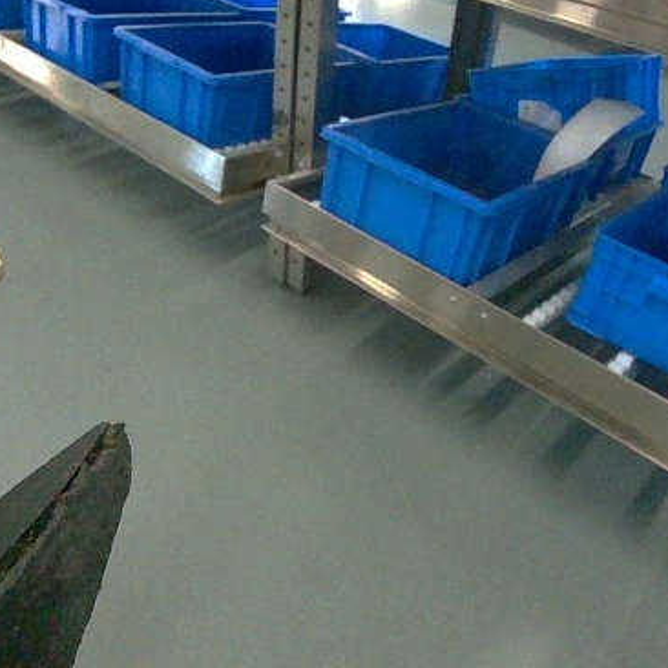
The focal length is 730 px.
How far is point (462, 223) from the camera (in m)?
1.153
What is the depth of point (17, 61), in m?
1.929
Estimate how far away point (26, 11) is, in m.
1.894
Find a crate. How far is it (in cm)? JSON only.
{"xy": [380, 185], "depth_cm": 124.1}
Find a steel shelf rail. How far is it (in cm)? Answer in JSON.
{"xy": [230, 174], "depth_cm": 149.5}
